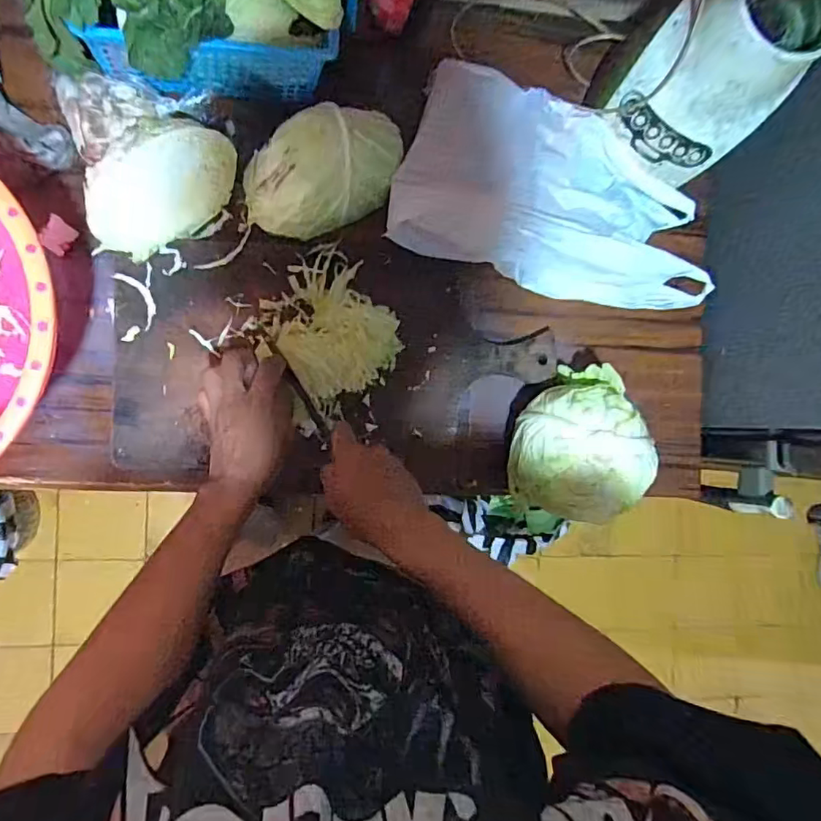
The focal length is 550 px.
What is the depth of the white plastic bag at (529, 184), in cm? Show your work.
Opposite edges: (393, 179), (713, 285)
Real size ≈ 36.6 cm
Size in the image = √((713 − 393)² + (285 − 179)²) = 337 px
Depth = focal length × real size ÷ size in the image = 550 × 36.6 ÷ 337 = 59.7 cm
